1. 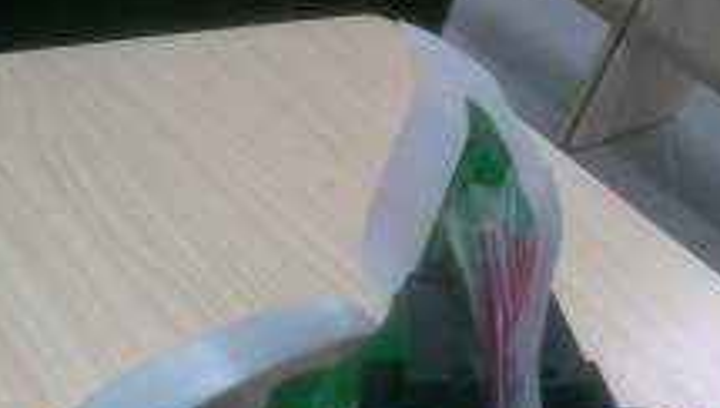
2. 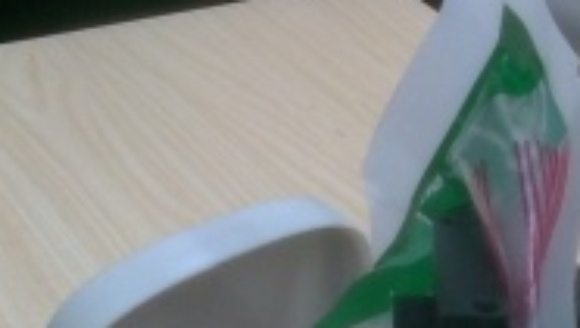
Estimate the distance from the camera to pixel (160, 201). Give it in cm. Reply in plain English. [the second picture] The picture puts pixel (160, 201) at a depth of 40.4 cm.
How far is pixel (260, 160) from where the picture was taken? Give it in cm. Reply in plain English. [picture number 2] Measured from the camera, pixel (260, 160) is 44.1 cm away.
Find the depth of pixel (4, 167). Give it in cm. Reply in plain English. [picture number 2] The range from the camera to pixel (4, 167) is 41.6 cm.
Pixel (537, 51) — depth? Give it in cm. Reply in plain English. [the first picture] From the lens, pixel (537, 51) is about 225.0 cm away.
